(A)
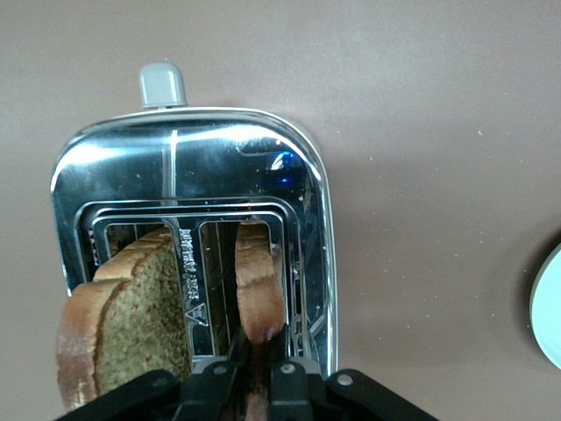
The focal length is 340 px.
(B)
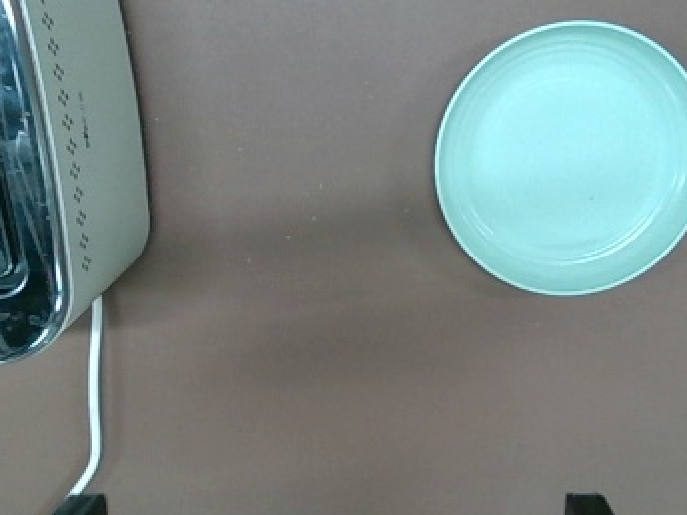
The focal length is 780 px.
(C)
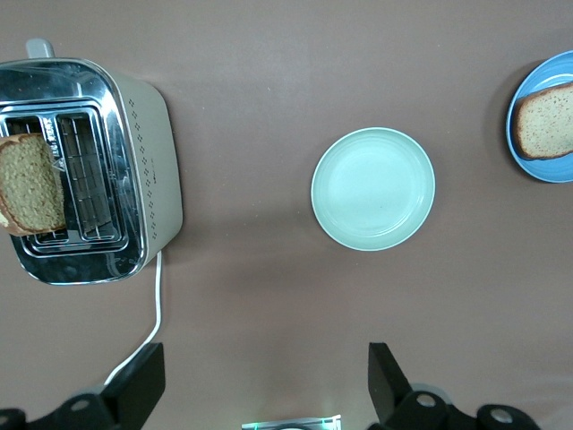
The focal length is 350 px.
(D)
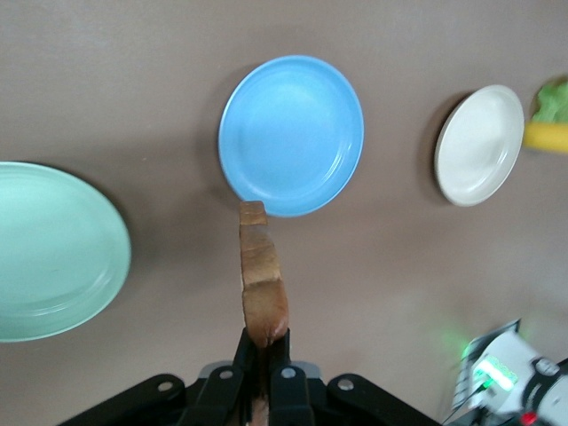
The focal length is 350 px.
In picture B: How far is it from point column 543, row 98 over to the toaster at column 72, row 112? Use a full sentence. The direct distance between point column 543, row 98 and the toaster at column 72, row 112 works out to 31.7 centimeters.
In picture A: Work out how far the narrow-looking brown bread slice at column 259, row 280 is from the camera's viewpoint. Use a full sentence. In camera coordinates, the narrow-looking brown bread slice at column 259, row 280 has a depth of 15.6 centimeters.
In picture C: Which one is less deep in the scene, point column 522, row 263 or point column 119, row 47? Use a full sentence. Point column 522, row 263 and point column 119, row 47 differ in depth, and the closer of them is point column 119, row 47.
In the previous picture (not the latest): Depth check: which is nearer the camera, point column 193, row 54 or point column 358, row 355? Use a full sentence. Out of point column 193, row 54 and point column 358, row 355, closest to the camera is point column 193, row 54.
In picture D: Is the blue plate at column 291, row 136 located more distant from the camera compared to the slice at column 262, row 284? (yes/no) Yes
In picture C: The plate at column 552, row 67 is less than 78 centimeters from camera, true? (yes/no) Yes
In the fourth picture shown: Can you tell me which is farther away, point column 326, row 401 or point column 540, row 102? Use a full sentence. Of point column 326, row 401 and point column 540, row 102, the one sitting further away is point column 540, row 102.
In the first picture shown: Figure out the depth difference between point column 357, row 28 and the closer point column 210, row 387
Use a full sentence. Point column 357, row 28 is more remote from the camera than point column 210, row 387 by 20.4 centimeters.
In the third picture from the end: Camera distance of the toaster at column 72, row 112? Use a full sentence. Relative to the camera, the toaster at column 72, row 112 sits at a depth of 42.6 centimeters.
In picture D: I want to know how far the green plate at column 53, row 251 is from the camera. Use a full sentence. From the lens, the green plate at column 53, row 251 is about 37.8 centimeters away.
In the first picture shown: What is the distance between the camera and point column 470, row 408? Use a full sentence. Along the camera's viewing axis, point column 470, row 408 is 40.3 centimeters out.
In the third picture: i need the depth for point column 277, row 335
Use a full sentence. Along the camera's viewing axis, point column 277, row 335 is 63.0 centimeters out.
